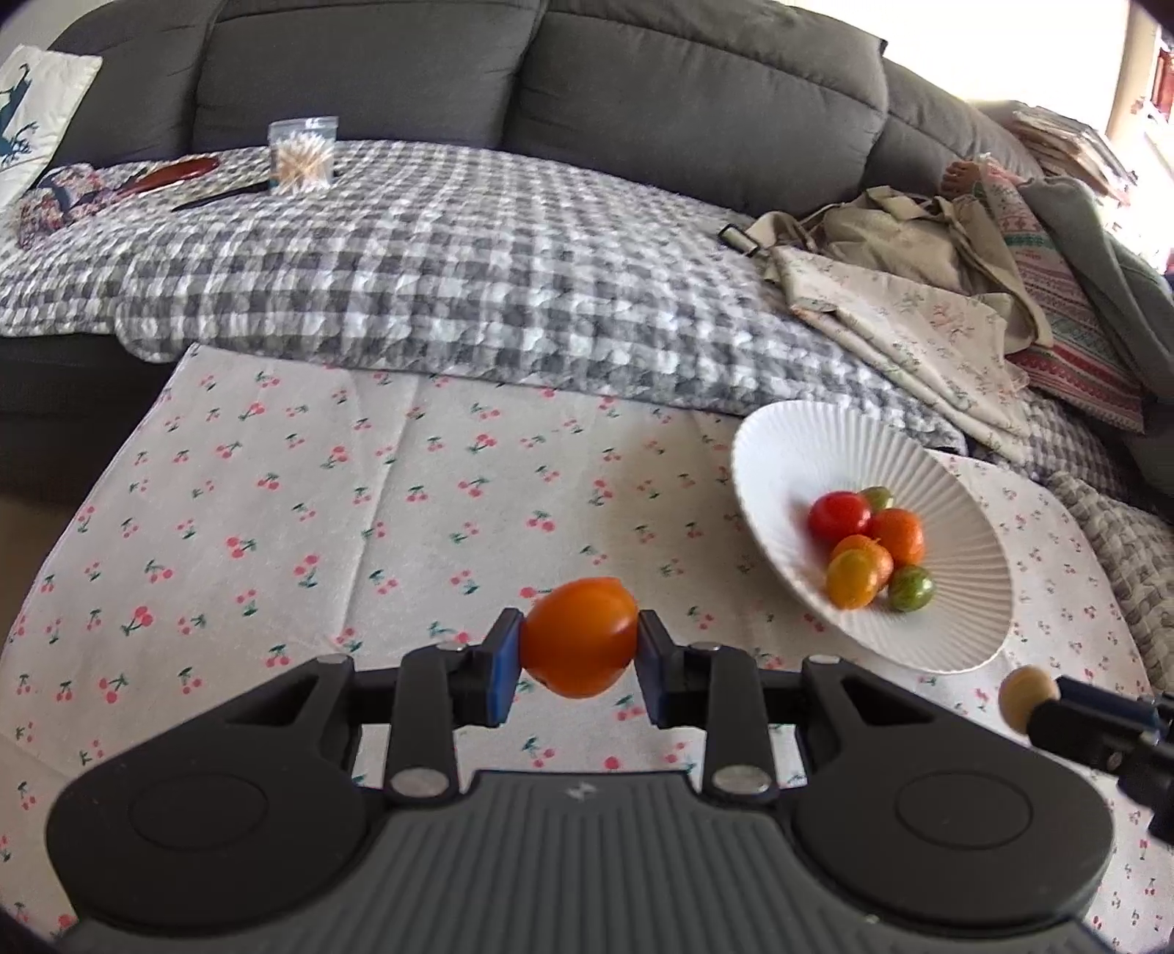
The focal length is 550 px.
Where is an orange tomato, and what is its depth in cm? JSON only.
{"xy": [580, 635], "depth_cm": 13.4}
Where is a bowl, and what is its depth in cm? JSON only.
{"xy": [793, 441], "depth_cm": 34.3}
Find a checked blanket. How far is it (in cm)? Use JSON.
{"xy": [456, 257], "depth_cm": 36.6}
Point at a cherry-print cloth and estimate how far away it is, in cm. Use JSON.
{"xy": [331, 514], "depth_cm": 26.5}
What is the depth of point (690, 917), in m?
0.041
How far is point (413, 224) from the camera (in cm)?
37.9
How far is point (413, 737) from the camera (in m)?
0.070
